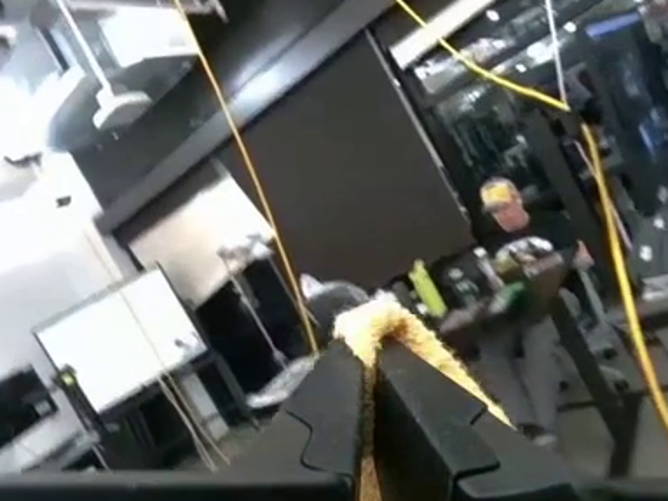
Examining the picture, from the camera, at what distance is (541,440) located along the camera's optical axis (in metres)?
2.976

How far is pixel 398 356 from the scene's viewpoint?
9.4cm

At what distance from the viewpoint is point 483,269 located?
291.2cm

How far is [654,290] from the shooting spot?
1130mm

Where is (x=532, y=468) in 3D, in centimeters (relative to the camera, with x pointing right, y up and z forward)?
(2.1, -2.3, 5.9)

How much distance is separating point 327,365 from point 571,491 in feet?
0.179

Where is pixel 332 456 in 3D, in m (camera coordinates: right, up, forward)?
(0.000, -0.023, 0.061)

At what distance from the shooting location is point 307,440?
0.213 feet

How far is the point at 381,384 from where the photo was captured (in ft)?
0.291

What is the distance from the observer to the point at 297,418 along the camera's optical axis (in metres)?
0.071

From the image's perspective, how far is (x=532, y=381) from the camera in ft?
10.299

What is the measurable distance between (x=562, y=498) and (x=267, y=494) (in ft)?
0.066

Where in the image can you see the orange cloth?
(391, 330)
